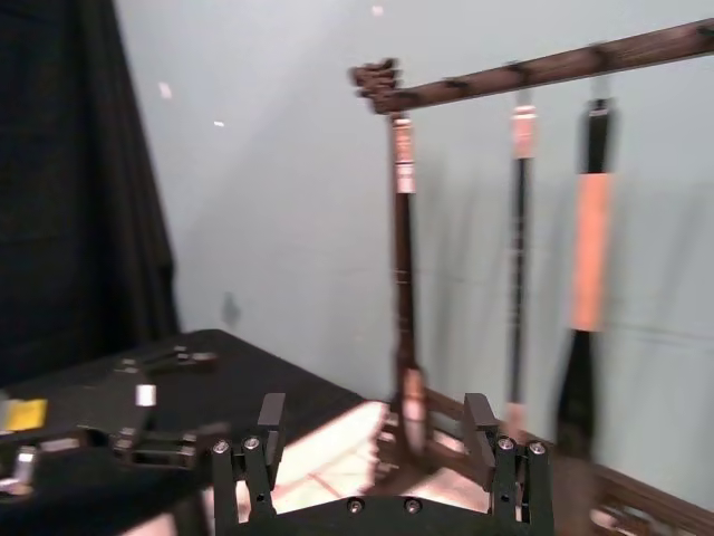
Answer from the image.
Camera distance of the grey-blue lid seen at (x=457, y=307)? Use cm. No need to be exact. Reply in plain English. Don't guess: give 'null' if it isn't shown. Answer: null
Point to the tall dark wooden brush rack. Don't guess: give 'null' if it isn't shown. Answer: (x=403, y=257)
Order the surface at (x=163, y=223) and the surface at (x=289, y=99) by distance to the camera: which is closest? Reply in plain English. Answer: The surface at (x=289, y=99) is the nearer one.
